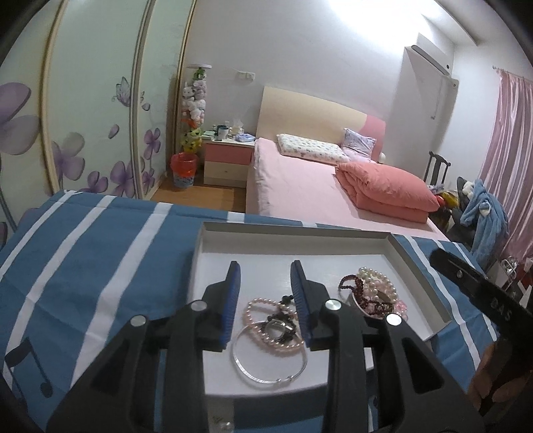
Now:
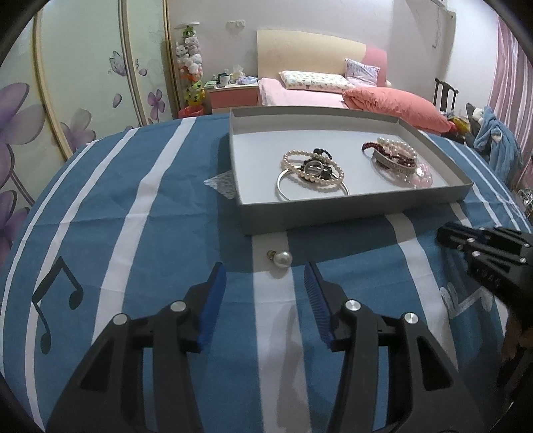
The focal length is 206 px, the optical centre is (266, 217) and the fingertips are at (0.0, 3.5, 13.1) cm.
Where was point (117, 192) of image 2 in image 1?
[78, 294]
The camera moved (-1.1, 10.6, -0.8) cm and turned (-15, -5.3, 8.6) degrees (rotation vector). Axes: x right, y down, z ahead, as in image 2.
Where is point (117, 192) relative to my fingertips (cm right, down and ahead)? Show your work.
Match in image 1: (78, 294)
Lens distortion: too large to triangulate
Estimated depth ≈ 20.1 cm
Right of the camera ≈ -18.2 cm
Down from the camera ≈ -3.1 cm
From the fingertips = (right, down, depth) - fingertips = (-18.2, -3.1, 20.1) - (0.0, 3.5, 13.1) = (-18.2, -6.6, 7.0) cm
Between the fingers? no
